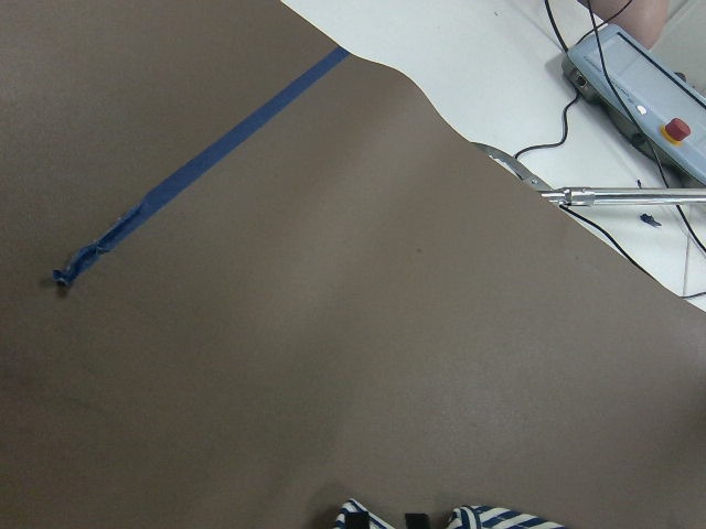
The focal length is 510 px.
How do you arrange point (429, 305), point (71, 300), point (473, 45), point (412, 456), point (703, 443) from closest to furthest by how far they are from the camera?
1. point (71, 300)
2. point (412, 456)
3. point (429, 305)
4. point (703, 443)
5. point (473, 45)

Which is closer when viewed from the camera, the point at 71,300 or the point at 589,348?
the point at 71,300

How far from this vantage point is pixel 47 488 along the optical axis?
0.174m

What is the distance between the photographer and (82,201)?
231 mm

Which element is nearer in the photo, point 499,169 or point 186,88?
point 186,88

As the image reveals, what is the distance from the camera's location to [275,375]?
22.5 cm

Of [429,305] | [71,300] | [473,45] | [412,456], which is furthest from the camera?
[473,45]

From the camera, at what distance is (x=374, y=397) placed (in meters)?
0.239

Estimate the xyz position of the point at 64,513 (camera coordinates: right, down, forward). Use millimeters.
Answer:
(-98, 83, 172)

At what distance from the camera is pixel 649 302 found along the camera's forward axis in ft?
1.166

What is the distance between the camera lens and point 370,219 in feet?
0.961

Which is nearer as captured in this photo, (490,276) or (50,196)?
(50,196)

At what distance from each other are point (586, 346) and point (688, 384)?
0.272ft

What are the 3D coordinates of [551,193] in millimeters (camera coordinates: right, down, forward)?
(198, -75, 516)

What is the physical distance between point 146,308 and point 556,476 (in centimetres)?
21.2

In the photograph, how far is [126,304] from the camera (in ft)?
0.707

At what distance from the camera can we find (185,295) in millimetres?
227

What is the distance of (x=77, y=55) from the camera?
271mm

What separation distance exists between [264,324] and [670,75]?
834 mm

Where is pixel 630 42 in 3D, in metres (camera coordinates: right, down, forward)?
(0.430, -0.351, 0.794)

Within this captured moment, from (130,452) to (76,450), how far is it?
0.059 feet

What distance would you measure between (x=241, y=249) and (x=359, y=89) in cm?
15.9

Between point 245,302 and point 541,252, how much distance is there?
20.2 centimetres
